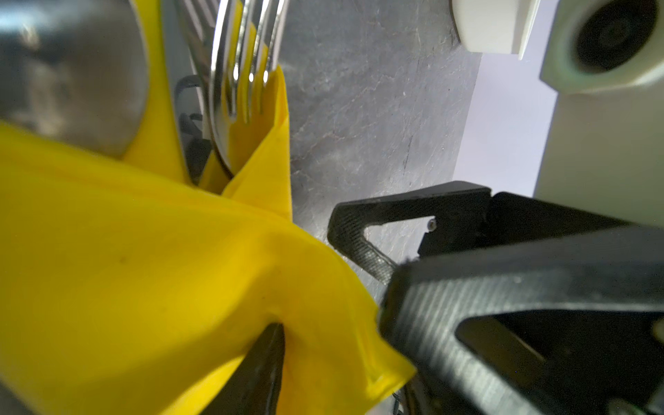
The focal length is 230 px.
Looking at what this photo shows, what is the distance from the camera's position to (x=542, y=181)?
0.110 m

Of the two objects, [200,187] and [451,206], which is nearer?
[200,187]

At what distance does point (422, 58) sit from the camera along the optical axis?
19.1 centimetres

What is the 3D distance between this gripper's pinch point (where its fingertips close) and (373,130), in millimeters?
115

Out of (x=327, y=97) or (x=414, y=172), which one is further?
(x=414, y=172)

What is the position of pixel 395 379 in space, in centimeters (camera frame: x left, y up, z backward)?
(-1.7, -4.9, -6.9)

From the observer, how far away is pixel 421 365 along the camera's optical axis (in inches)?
1.99

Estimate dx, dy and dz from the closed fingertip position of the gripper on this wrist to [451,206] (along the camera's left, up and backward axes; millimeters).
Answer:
(-52, 50, -9)

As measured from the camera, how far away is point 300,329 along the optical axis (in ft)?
0.268

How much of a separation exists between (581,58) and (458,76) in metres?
0.275

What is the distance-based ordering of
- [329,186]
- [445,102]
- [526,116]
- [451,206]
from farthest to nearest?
[526,116], [445,102], [329,186], [451,206]

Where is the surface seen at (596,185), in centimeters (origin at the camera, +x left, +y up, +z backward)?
(-10.2, 0.7, -9.1)

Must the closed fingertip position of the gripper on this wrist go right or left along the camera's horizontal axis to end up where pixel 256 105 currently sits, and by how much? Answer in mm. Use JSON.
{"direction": "left", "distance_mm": 25}

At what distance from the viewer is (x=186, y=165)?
0.065 metres

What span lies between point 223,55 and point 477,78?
0.555 m

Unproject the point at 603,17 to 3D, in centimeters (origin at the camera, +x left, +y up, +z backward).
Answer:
(-8.7, 5.7, -7.6)

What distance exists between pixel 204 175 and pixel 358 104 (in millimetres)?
91

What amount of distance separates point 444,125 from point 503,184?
317 millimetres

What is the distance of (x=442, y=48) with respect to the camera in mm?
229

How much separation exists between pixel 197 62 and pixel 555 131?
0.450 ft

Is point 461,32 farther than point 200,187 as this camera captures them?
Yes

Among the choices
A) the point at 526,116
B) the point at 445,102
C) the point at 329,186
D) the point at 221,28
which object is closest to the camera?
the point at 221,28

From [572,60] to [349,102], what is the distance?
87 millimetres

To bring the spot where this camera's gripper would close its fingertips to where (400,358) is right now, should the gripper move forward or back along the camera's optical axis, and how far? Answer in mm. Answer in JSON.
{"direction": "back", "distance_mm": 23}

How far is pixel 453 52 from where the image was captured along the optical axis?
0.265m

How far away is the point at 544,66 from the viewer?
0.293 feet

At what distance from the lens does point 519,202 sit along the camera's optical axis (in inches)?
3.96
